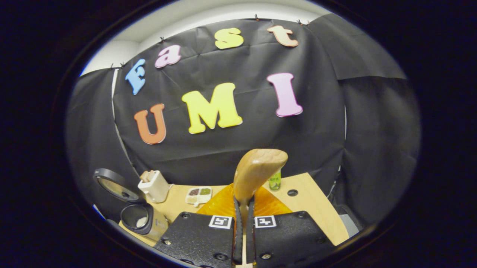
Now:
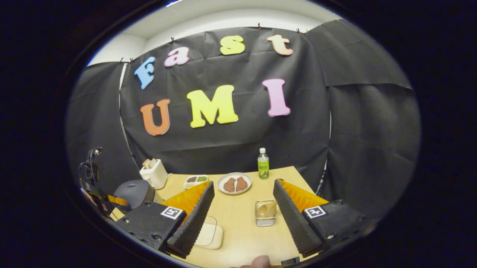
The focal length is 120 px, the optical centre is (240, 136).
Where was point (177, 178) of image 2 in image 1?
[179, 190]
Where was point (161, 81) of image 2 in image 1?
[154, 84]
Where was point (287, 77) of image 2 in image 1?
[295, 71]
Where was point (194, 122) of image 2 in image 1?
[193, 128]
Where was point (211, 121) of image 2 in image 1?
[211, 125]
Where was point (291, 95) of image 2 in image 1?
[303, 90]
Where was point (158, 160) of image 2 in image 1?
[157, 172]
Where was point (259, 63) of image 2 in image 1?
[261, 56]
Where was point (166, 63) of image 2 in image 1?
[157, 64]
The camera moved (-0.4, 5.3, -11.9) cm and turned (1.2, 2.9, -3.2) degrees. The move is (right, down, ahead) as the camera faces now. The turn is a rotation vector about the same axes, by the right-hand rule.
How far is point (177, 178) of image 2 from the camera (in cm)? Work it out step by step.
Match in image 1: (179, 190)
Lens distortion: too large to triangulate
Estimated depth ≈ 75.5 cm
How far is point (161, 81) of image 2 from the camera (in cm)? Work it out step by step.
Match in image 1: (154, 84)
Lens distortion: too large to triangulate
Estimated depth ≈ 75.6 cm
